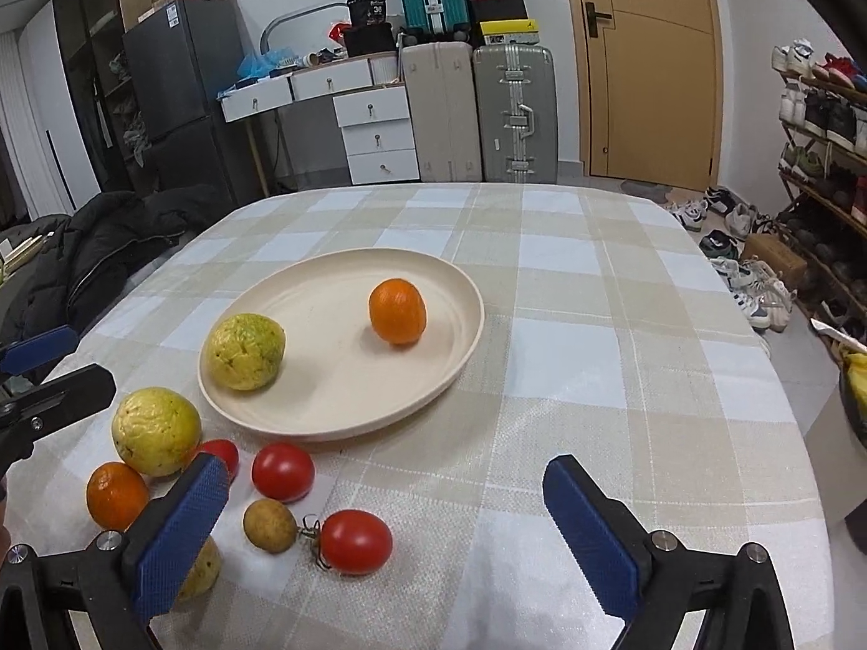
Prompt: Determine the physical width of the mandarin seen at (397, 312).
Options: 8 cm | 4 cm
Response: 4 cm

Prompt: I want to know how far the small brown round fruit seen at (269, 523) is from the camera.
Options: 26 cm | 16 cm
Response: 16 cm

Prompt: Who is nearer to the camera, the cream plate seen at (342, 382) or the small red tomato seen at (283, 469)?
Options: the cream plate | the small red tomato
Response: the small red tomato

